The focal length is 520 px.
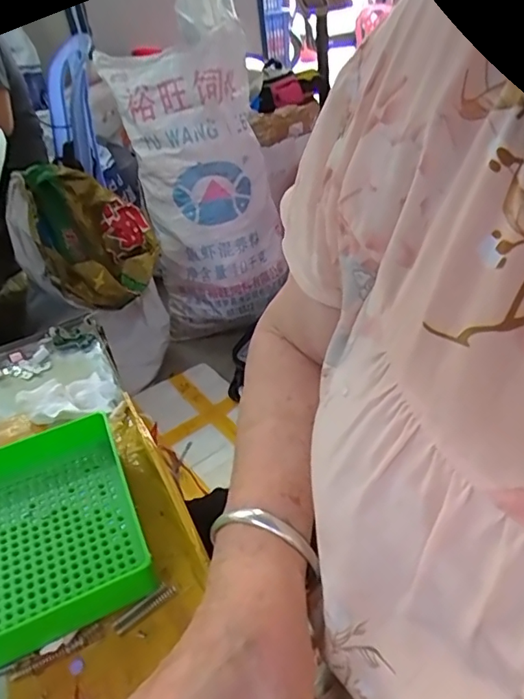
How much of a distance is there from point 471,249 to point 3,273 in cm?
175.1

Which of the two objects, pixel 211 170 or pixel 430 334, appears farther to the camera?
pixel 211 170

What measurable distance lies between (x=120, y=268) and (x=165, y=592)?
3.478ft

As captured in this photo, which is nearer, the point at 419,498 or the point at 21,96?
the point at 419,498

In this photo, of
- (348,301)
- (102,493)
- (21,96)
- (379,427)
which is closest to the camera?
(379,427)

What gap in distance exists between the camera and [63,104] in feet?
5.368

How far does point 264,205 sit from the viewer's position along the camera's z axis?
57.50 inches

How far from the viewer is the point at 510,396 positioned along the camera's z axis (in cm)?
18.2

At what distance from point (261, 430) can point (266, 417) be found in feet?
0.038

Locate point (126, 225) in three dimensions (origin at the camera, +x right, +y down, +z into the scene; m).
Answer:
(-0.350, -0.318, 1.329)

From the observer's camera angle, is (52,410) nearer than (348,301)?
No

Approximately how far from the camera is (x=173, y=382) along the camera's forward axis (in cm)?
151.0

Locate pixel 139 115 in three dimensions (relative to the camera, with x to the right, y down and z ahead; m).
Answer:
(-0.306, -0.587, 1.291)

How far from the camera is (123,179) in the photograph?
2.145 meters

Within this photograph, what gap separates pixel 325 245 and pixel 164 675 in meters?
0.207

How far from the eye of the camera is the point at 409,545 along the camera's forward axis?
202mm

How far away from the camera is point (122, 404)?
0.460 meters

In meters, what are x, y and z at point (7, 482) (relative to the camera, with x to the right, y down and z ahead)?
(-0.192, 0.100, 0.389)

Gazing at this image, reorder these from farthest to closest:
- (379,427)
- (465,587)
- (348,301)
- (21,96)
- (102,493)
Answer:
(21,96) > (102,493) > (348,301) > (379,427) > (465,587)

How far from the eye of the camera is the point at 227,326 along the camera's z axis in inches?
63.61

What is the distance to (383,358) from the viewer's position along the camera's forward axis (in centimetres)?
22.0

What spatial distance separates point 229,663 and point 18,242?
3.484 feet

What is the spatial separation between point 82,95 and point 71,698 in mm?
1646
